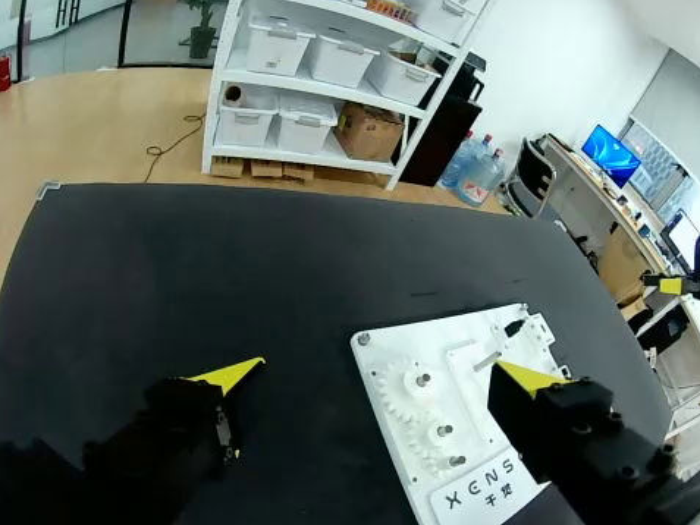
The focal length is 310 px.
How far is the board at (480, 481) from where the picture was taken (cm)?
Answer:
Around 22.9 centimeters
I want to know how far the point at (138, 134) is from the camera. In cm, please.
Answer:
Around 134.6 centimeters
Looking at this photo, what's the depth of the point at (446, 157) (cm)?
Answer:
Around 184.2 centimeters
For the point at (259, 153) and the point at (520, 474), which is farther from the camera?
Answer:
The point at (259, 153)
